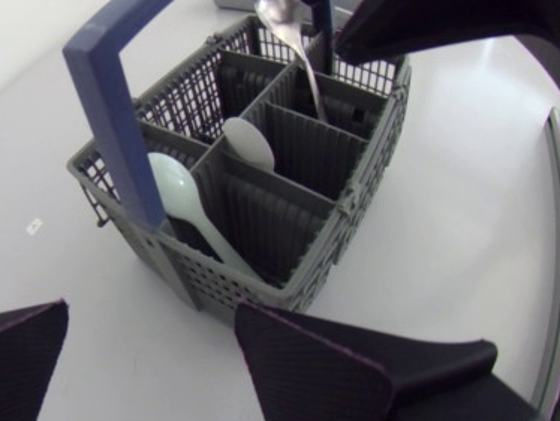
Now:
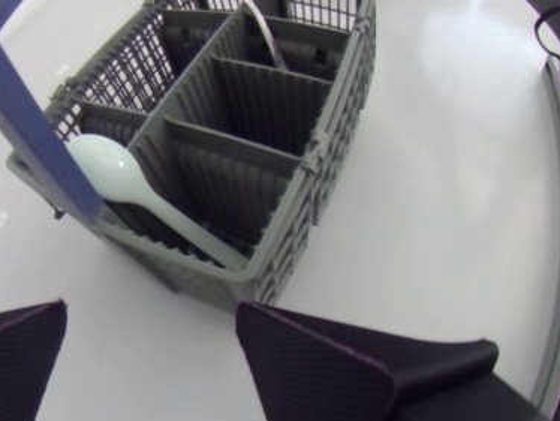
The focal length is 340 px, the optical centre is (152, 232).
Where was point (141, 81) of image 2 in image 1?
[193, 112]
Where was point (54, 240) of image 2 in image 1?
[89, 250]
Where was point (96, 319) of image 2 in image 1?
[122, 332]
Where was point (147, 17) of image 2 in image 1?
[208, 54]
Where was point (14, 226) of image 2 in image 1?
[44, 234]
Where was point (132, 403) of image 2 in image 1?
[150, 414]
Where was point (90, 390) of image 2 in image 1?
[108, 398]
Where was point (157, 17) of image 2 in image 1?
[216, 55]
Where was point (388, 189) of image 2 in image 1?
[400, 240]
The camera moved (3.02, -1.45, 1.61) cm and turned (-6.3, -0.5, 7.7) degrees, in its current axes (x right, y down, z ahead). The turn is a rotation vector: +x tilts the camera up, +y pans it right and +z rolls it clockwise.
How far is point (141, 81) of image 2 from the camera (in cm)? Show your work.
In image 1: (193, 112)
Lens distortion: too large to triangulate
Estimated depth ≈ 23.3 cm
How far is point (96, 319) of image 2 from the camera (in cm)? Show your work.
In image 1: (122, 332)
Lens distortion: small
With the camera's turn undone = (122, 332) rotated by (6.3, 0.5, -7.7) degrees = (137, 295)
Parallax in x = 137 - 96 = 41 px
Pixels from centre = 137 - 152 = -15 px
Depth = (focal length * move right - pixels from centre * move ahead) / parallax = (340 * 3.02 - (-15) * 1.61) / 41 = (1026.8 - (-24.15)) / 41 = 1050.95 / 41 = 25.6 cm
